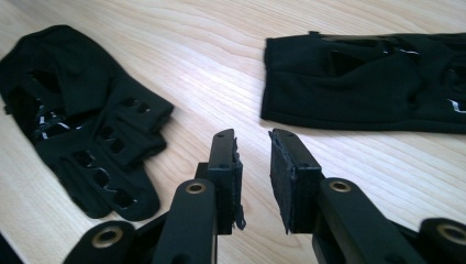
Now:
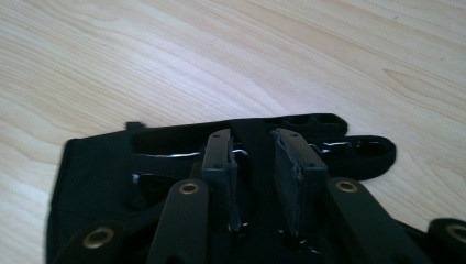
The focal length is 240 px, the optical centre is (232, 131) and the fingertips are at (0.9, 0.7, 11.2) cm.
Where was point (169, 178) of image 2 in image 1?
[356, 58]
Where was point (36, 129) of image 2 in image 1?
[232, 36]
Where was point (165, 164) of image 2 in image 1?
[354, 47]
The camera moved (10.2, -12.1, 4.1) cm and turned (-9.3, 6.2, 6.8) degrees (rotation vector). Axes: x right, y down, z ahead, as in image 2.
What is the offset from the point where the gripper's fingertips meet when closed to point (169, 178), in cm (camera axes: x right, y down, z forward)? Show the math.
Match in image 1: (356, 58)
Lens distortion: small
Without the rotation = (356, 58) rotated by (9.3, -6.2, -6.8) degrees = (320, 4)
Shift in y = 4 - 178 = -174 px
Pixels from centre = 4 - 131 = -127 px
Depth = (focal length * move down - pixels from centre * move ahead) / shift = (240 * (-12.1) - (-127) * 4.1) / (-174) = (-2904 - (-520.7)) / (-174) = -2383.3 / (-174) = 13.7 cm
Right of the camera = (x - centre x) * depth / focal length = (169 - 232) * 13.7 / 240 = -3.6 cm
Down from the camera = (y - centre y) * depth / focal length = (178 - 131) * 13.7 / 240 = 2.7 cm
From the fingertips = (right, down, depth) - fingertips = (-3.6, 2.7, 13.7) - (0.9, 0.7, 11.2) = (-4.5, 2.0, 2.5) cm
Between the fingers? no
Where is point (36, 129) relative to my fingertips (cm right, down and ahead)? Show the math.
Match in image 1: (232, 36)
Lens distortion: small
Without the rotation = (232, 36) rotated by (9.3, -6.2, -6.8) degrees = (190, -11)
Shift in x = 190 - 36 = 154 px
Pixels from centre = 190 - 232 = -42 px
Depth = (focal length * move right - pixels from centre * move ahead) / shift = (240 * 10.2 - (-42) * 4.1) / 154 = (2448 - (-172.2)) / 154 = 2620.2 / 154 = 17.0 cm
Right of the camera = (x - centre x) * depth / focal length = (36 - 232) * 17.0 / 240 = -13.9 cm
Down from the camera = (y - centre y) * depth / focal length = (129 - 131) * 17.0 / 240 = -0.1 cm
From the fingertips = (right, down, depth) - fingertips = (-13.9, -0.1, 17.0) - (0.9, 0.7, 11.2) = (-14.8, -0.8, 5.8) cm
Between the fingers? no
